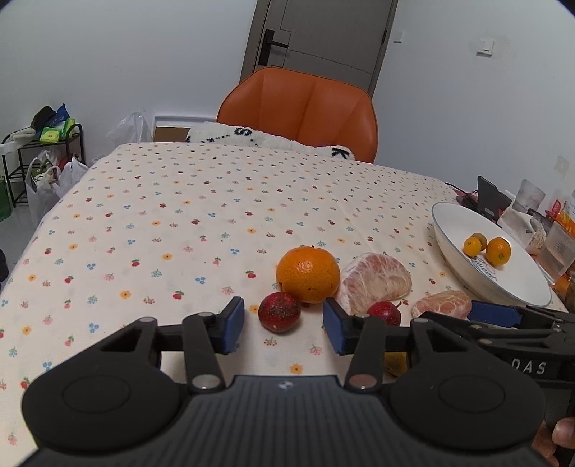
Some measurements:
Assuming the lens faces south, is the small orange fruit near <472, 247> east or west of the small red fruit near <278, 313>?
West.
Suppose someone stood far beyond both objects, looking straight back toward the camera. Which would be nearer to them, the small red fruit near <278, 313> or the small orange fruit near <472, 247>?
The small orange fruit.
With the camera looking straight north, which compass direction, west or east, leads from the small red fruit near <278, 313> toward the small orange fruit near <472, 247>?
East.
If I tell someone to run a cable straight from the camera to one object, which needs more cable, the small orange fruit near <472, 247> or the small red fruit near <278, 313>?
The small orange fruit.
